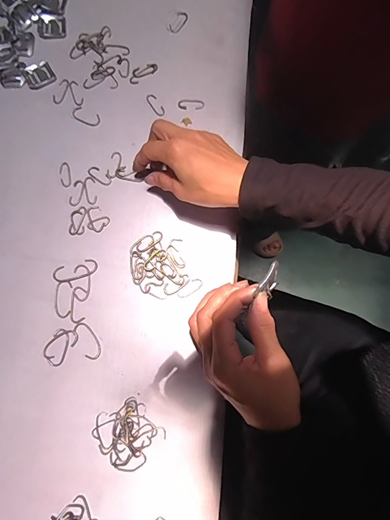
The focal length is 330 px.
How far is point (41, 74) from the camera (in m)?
0.409
